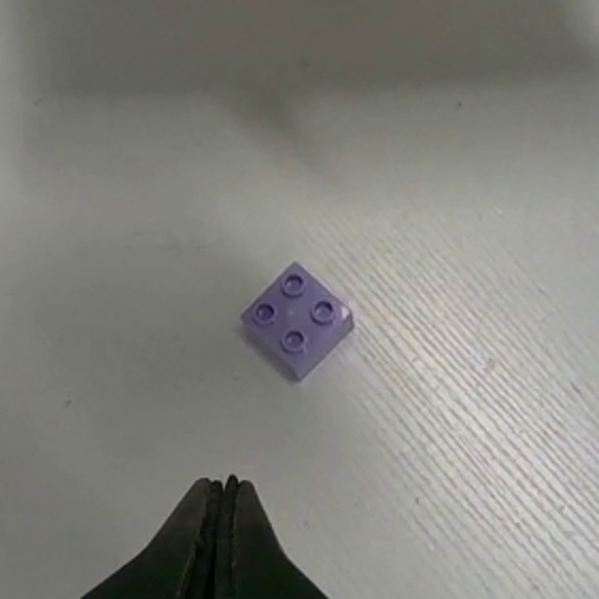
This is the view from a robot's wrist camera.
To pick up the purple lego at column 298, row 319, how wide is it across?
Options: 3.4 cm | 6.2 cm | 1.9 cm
3.4 cm

